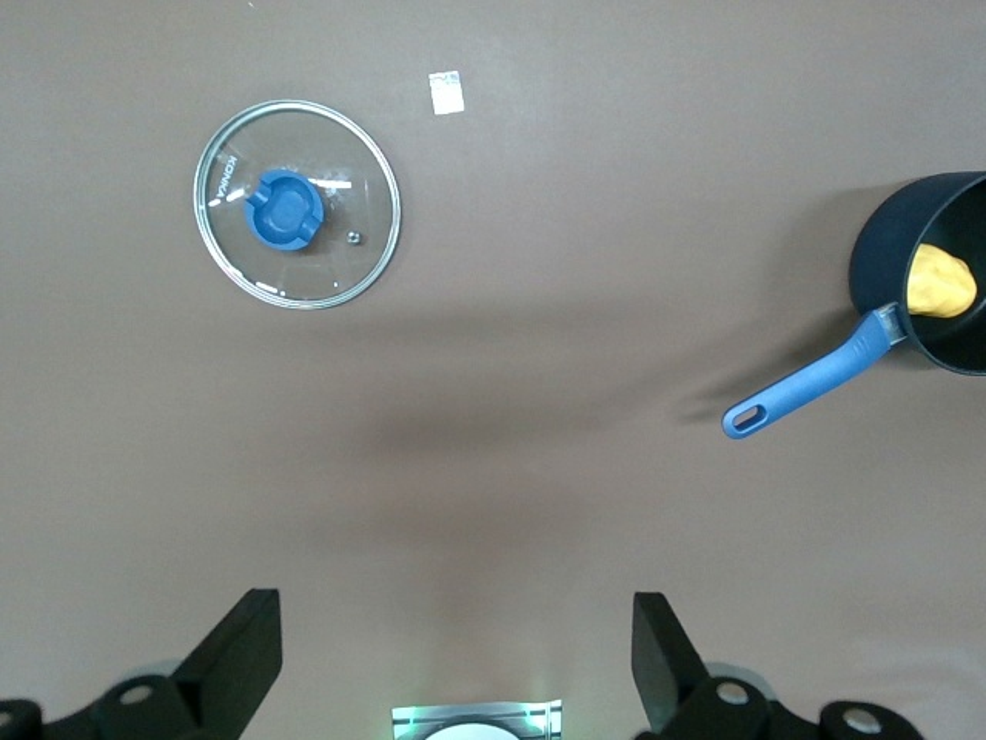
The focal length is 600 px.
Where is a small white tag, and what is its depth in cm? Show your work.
Position in the image: (446, 93)
Endpoints: (443, 73), (450, 112)
Size in pixels = √((450 − 443)² + (112 − 73)²) = 40 px
Physical size ≈ 3.1 cm
Depth = focal length × physical size / size in pixels = 600 × 3.1 / 40 = 46.5 cm
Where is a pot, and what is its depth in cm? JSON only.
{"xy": [932, 332], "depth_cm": 53.1}
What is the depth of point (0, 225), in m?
0.501
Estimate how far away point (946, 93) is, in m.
0.500
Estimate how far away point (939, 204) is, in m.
0.464
